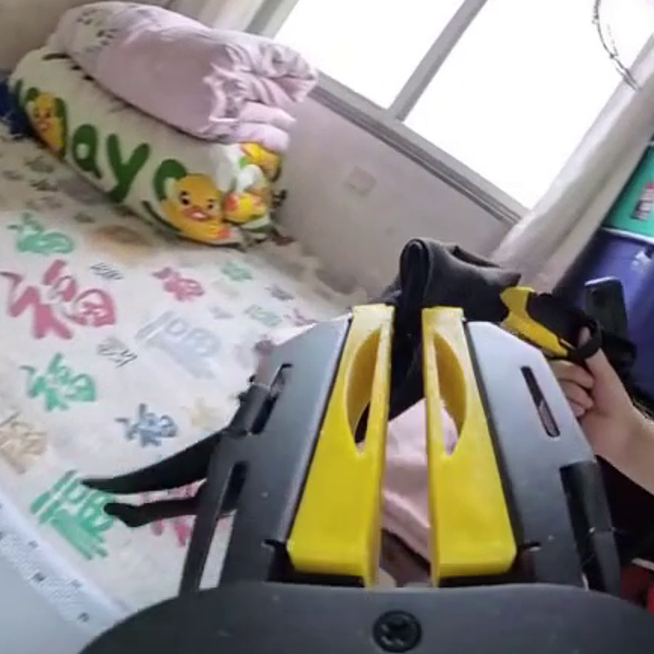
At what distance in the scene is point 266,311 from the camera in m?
1.120

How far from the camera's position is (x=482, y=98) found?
1495mm

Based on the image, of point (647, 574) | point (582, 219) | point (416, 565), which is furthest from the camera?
point (582, 219)

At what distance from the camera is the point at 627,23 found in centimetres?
118.6

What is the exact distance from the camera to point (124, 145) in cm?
102.6

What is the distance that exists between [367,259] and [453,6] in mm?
1161

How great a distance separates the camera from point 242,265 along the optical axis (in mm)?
1281

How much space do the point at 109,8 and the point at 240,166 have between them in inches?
28.02

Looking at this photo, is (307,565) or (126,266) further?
(126,266)

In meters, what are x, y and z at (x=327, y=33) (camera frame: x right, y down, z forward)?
(-0.050, -1.286, 1.617)

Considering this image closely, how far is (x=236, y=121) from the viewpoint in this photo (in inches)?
41.10

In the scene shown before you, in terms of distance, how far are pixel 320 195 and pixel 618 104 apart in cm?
120.2

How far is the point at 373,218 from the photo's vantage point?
154.4cm

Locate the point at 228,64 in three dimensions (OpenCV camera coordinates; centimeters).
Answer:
(-26.0, -61.8, 89.8)

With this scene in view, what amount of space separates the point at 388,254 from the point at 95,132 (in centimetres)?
107.2

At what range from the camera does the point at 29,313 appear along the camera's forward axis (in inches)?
25.78

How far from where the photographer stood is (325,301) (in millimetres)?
1372

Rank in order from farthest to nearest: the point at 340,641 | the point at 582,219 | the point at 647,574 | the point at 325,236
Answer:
1. the point at 325,236
2. the point at 582,219
3. the point at 647,574
4. the point at 340,641

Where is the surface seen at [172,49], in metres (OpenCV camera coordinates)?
(-0.417, -0.678, 0.905)

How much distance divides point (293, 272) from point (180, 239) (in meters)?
0.400

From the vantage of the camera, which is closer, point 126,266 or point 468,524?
point 468,524

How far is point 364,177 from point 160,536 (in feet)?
4.417
